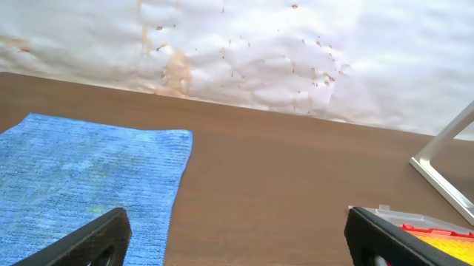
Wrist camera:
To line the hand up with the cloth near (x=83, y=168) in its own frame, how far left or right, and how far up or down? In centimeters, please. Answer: 22.6 left / 12.4 down
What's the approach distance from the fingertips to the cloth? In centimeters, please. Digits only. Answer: 19.9
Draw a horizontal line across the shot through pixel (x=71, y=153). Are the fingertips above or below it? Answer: below
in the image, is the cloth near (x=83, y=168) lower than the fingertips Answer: no
